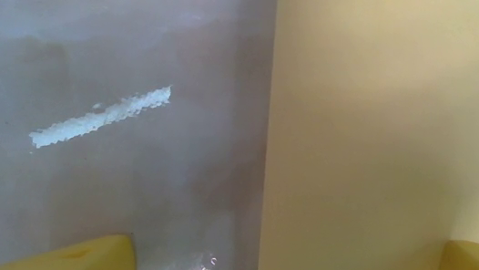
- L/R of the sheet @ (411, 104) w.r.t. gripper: right
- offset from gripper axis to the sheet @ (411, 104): 3.4 cm to the right / 3.4 cm up
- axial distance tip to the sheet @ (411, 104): 2.2 cm
